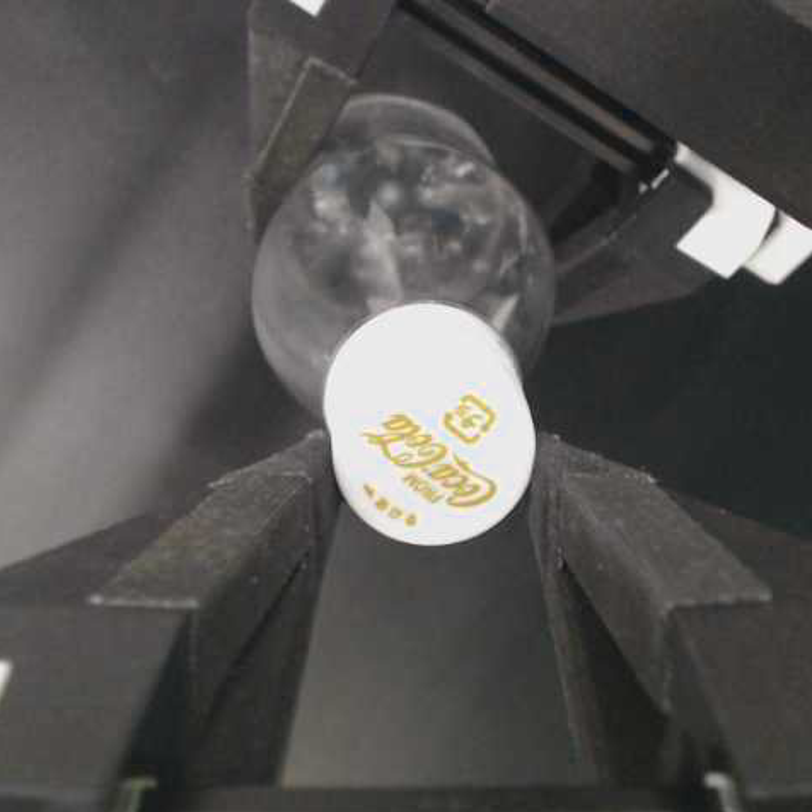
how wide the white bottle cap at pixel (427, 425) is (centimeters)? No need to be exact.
I'd estimate 3 centimeters.
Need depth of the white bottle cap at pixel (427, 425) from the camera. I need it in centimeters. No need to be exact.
Around 15 centimeters.
